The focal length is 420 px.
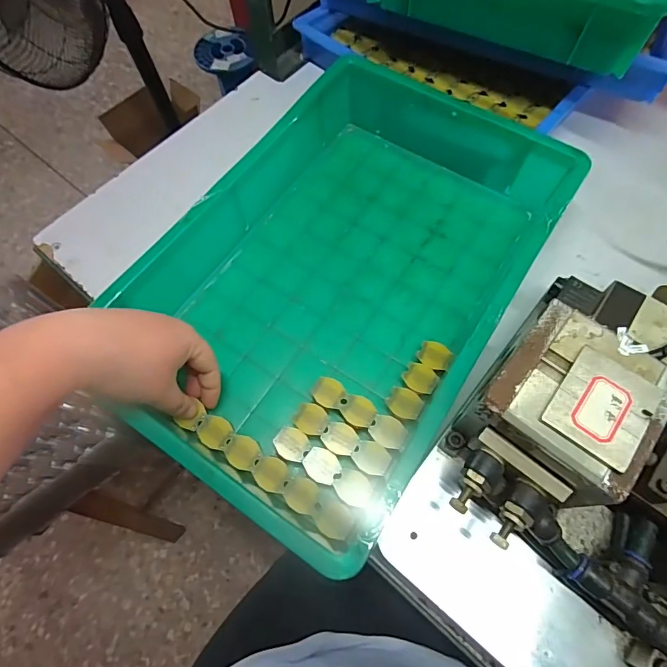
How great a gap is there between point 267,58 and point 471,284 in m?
0.395

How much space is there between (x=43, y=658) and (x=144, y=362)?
1.073 meters

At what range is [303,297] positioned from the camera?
43.7 centimetres

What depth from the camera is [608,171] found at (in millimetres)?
507

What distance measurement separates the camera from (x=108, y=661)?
92.1 centimetres

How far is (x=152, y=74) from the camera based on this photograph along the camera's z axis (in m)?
0.924

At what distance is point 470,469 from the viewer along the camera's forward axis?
27.8 centimetres

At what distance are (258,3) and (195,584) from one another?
109.1 centimetres

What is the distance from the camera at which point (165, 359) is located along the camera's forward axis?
1.002ft

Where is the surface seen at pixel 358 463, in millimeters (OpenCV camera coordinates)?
(21, 108, 355)

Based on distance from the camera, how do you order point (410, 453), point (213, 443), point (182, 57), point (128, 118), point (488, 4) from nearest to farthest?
point (410, 453) < point (213, 443) < point (488, 4) < point (128, 118) < point (182, 57)

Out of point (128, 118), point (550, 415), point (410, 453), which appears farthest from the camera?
point (128, 118)

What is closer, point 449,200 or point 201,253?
point 201,253

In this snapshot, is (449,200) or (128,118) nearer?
(449,200)

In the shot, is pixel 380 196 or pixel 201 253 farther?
pixel 380 196

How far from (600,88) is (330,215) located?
34.6 centimetres

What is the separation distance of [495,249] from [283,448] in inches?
11.71

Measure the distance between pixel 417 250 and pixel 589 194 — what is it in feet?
0.731

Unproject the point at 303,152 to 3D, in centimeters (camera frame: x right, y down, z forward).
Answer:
(-3.4, -20.6, 48.3)

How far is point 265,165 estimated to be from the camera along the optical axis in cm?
43.5

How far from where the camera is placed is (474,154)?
47.0 centimetres

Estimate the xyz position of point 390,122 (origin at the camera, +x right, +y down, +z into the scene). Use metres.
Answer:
(0.067, -0.247, 0.499)

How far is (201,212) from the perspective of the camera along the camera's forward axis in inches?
15.48
